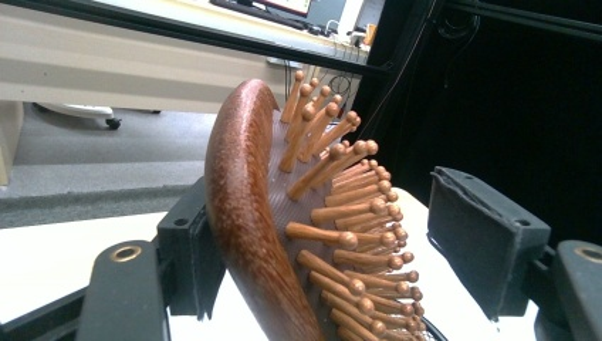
Q1. Is the spot at (547, 39) more remote from the camera than the spot at (39, 131)?
A1. nope

Q2. Of the spot at (584, 36) and the spot at (375, 54), which one is farther from the camera?
A2. the spot at (375, 54)

Q3. Is the spot at (154, 115) nearer the camera than the spot at (464, 77) is?
A3. nope

Q4. From where this photo was taken, how far away is the spot at (486, 134), in feet?
A4. 3.9 feet

